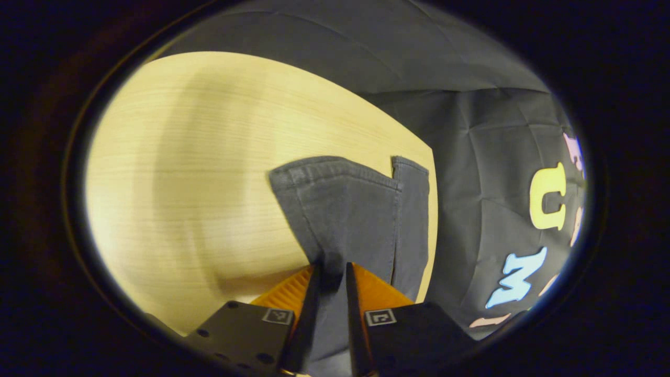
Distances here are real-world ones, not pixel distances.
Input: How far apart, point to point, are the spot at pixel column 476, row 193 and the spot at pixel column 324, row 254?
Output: They're about 0.848 metres apart.
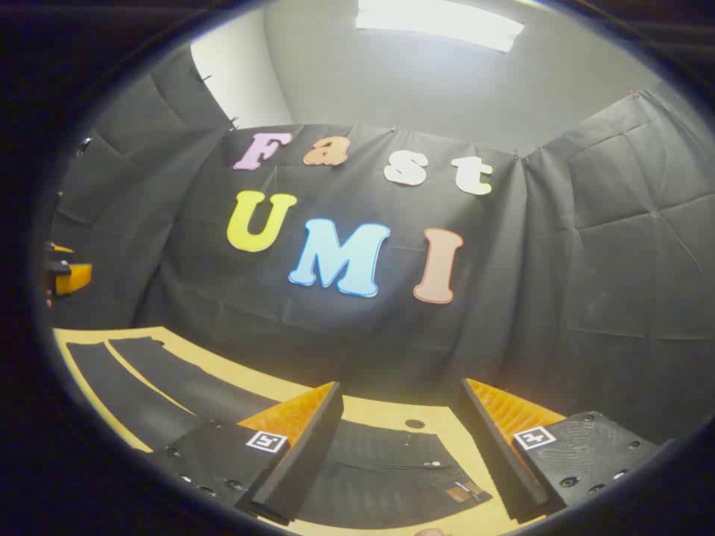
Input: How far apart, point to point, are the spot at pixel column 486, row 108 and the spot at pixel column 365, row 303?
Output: They're about 1.498 metres apart.
